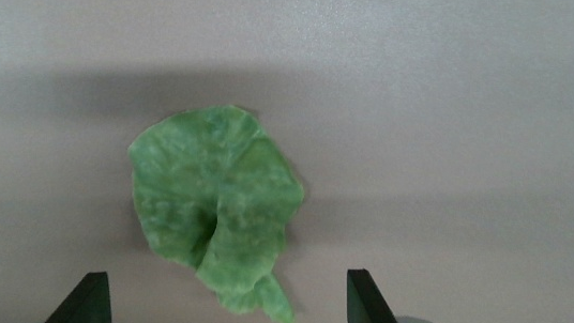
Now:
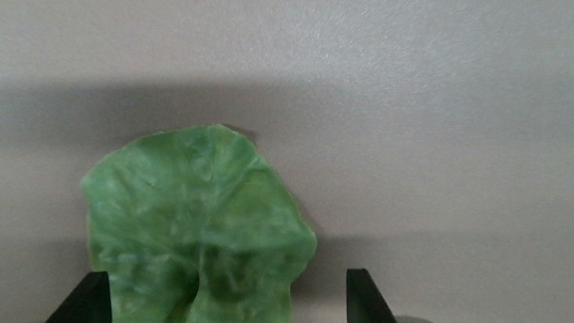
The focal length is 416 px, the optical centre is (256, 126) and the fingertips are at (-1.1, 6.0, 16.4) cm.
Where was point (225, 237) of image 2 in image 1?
[236, 187]
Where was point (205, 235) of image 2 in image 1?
[221, 186]
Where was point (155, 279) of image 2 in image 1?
[184, 220]
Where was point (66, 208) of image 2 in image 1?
[117, 167]
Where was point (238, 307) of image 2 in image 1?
[245, 238]
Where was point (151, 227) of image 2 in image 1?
[182, 180]
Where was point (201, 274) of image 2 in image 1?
[219, 214]
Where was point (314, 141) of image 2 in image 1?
[303, 118]
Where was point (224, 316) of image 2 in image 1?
[235, 244]
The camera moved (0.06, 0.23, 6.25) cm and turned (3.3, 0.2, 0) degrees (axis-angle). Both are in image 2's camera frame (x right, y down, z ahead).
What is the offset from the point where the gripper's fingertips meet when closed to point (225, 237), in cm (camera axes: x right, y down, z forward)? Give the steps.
In image 1: (236, 187)
Lens distortion: small
Without the rotation = (236, 187) rotated by (-3.3, -0.2, 0) degrees = (234, 212)
Shift in y = 212 − 237 = -25 px
Pixels from centre = 212 − 126 = 86 px
Depth = (focal length × move down − pixels from centre × move ahead) / shift = (416 × 0.23 − 86 × 6.25) / (-25) = (95.68 − 537.5) / (-25) = -441.82 / (-25) = 17.7 cm
Right of the camera = (x − centre x) × depth / focal length = (225 − 256) × 17.7 / 416 = -1.3 cm
Down from the camera = (y − centre y) × depth / focal length = (237 − 126) × 17.7 / 416 = 4.7 cm
From the fingertips = (right, down, depth) − fingertips = (-1.3, 4.7, 17.7) − (-1.1, 6.0, 16.4) = (-0.2, -1.3, 1.3) cm
Between the fingers? maybe
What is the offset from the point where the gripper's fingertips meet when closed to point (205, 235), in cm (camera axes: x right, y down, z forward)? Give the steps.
In image 1: (221, 186)
Lens distortion: small
Without the rotation = (221, 186) rotated by (-3.3, -0.2, 0) degrees = (219, 211)
Shift in y = 211 − 235 = -24 px
Pixels from centre = 211 − 126 = 85 px
Depth = (focal length × move down − pixels from centre × move ahead) / shift = (416 × 0.23 − 85 × 6.25) / (-24) = (95.68 − 531.25) / (-24) = -435.57 / (-24) = 18.1 cm
Right of the camera = (x − centre x) × depth / focal length = (205 − 256) × 18.1 / 416 = -2.2 cm
Down from the camera = (y − centre y) × depth / focal length = (235 − 126) × 18.1 / 416 = 4.7 cm
From the fingertips = (right, down, depth) − fingertips = (-2.2, 4.7, 18.1) − (-1.1, 6.0, 16.4) = (-1.1, -1.3, 1.7) cm
Between the fingers? no
